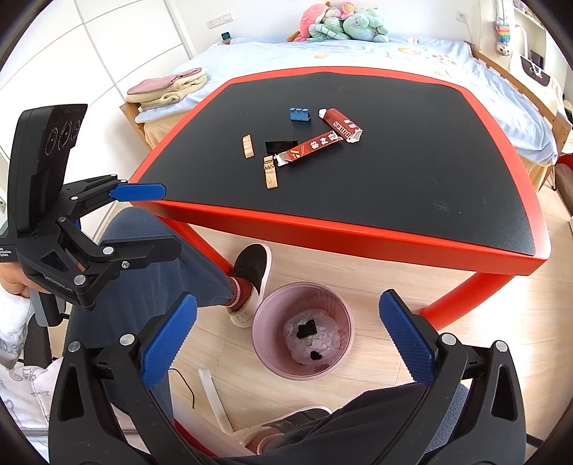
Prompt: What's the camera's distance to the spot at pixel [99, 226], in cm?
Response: about 111.3 centimeters

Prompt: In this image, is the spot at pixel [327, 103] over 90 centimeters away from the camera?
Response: no

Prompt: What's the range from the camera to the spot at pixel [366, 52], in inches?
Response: about 28.8 inches

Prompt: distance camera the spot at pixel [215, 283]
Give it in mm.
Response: about 422 millimeters

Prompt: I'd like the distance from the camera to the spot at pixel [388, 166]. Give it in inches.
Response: about 9.3 inches

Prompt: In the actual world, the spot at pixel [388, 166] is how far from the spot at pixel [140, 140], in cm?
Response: about 171.2 centimeters

